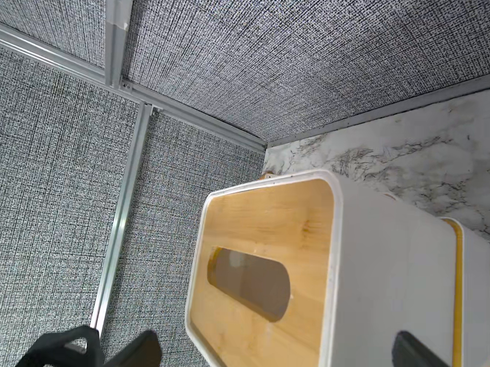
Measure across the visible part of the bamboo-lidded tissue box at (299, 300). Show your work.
Physical span ≈ 22.5 cm
Edges: (188, 295), (454, 309)
Span in the image = √((454 − 188)² + (309 − 295)²) = 266 px
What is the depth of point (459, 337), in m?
0.18
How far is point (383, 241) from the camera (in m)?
0.13
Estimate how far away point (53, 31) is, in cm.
52.7
